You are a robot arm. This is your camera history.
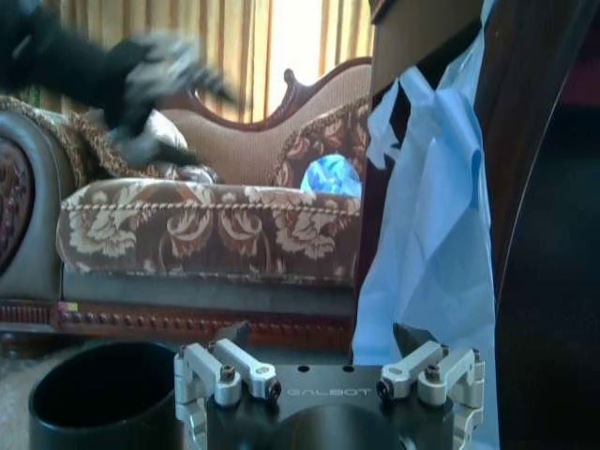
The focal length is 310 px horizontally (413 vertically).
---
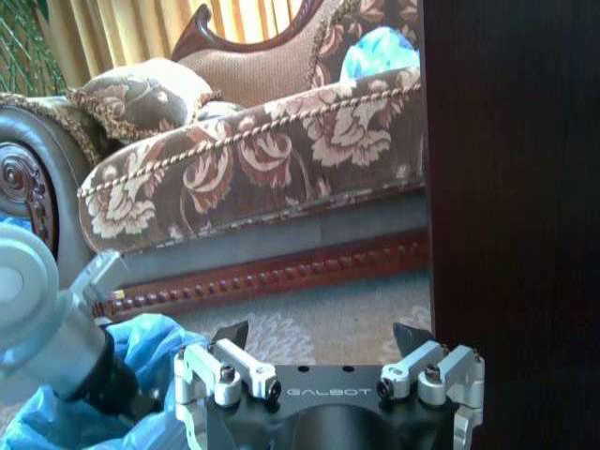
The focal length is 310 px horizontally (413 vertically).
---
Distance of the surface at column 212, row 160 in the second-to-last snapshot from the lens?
around 1.741 metres

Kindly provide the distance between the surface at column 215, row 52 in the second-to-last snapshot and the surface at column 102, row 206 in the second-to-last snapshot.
around 1.767 metres

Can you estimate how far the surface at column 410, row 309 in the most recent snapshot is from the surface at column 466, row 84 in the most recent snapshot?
around 0.538 metres

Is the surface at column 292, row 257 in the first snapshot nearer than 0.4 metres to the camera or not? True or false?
false

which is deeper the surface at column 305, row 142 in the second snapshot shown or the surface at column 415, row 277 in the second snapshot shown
the surface at column 415, row 277 in the second snapshot shown

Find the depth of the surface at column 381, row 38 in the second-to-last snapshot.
around 0.603 metres

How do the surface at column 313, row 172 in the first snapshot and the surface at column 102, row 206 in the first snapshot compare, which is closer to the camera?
the surface at column 102, row 206 in the first snapshot

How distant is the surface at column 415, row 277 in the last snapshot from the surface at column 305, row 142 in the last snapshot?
around 0.501 metres

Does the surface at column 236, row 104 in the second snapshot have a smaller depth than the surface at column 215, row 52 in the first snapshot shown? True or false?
true

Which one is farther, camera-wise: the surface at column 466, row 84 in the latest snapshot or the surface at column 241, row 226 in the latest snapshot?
the surface at column 241, row 226 in the latest snapshot

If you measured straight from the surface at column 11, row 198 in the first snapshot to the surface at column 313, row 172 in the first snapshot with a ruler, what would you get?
around 1.044 metres

